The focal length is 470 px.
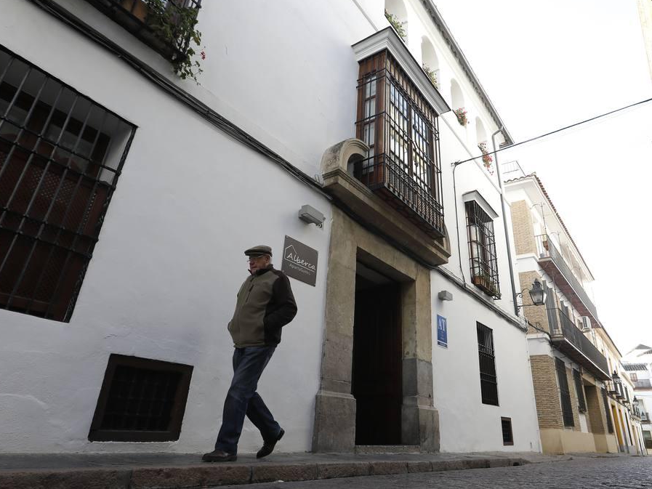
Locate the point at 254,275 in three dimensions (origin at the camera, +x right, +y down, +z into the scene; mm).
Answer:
(-563, 247, 3919)

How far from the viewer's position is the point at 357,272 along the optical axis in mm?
7508

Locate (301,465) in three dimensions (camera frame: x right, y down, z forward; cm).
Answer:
(-15, 143, 316)

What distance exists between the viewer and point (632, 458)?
417 inches

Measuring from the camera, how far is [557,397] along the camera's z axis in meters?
12.2

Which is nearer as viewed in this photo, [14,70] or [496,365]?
[14,70]

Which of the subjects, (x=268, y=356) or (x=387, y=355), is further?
(x=387, y=355)

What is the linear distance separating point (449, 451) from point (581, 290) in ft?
52.4

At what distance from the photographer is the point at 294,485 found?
2713 millimetres

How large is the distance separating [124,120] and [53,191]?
0.85 m

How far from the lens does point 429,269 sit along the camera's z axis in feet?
26.7

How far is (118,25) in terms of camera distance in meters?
4.15

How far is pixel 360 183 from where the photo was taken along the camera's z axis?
627 cm

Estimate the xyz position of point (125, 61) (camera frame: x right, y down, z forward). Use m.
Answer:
(-1.69, -1.57, 4.12)

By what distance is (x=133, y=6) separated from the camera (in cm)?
411

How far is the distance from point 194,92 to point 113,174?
49.9 inches

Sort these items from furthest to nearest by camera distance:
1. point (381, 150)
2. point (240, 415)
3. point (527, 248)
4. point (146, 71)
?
point (527, 248)
point (381, 150)
point (146, 71)
point (240, 415)

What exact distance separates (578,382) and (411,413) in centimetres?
1154

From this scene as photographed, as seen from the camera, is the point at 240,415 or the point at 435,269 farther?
the point at 435,269

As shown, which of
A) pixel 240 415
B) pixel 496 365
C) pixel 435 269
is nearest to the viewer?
pixel 240 415

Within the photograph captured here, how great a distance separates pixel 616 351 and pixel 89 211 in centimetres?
3499

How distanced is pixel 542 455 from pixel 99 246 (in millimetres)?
8955

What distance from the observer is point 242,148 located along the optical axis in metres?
5.06
